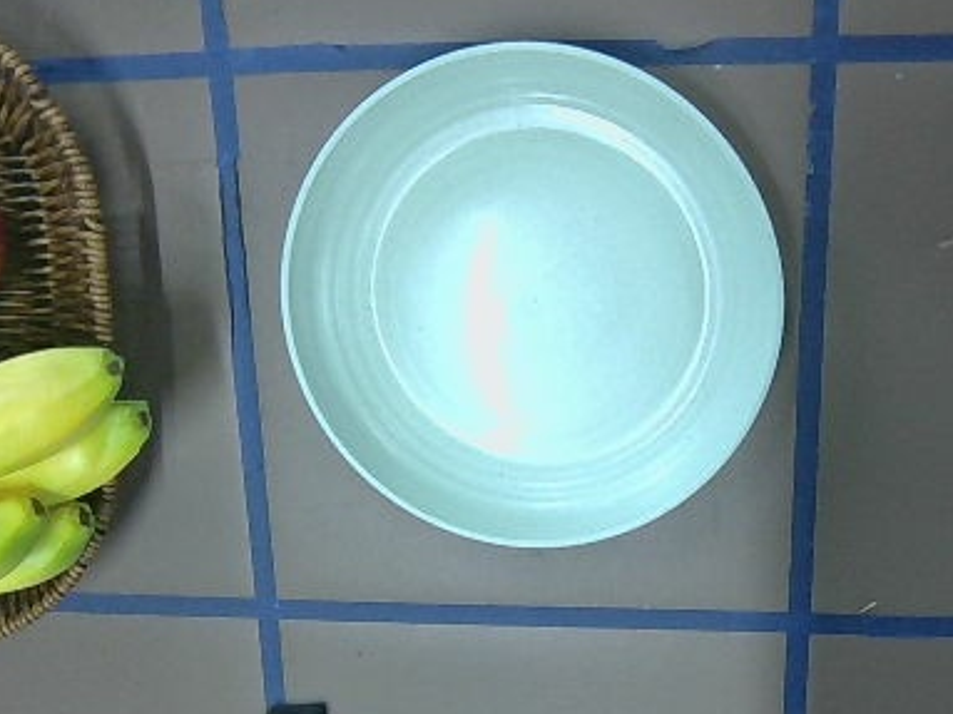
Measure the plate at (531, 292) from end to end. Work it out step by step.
Actual size ≈ 19.9 cm
Opposite edges: (532, 43), (532, 546)
Size in the image = 546 - 43 = 503 px
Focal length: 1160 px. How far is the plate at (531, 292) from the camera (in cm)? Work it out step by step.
Distance from the camera = focal length * actual size / size in the image = 1160 * 19.9 / 503 = 45.9 cm
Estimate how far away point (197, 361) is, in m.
0.500
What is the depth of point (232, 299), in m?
0.492
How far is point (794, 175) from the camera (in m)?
0.456
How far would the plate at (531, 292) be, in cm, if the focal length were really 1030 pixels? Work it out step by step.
Distance from the camera = focal length * actual size / size in the image = 1030 * 19.9 / 503 = 40.7 cm
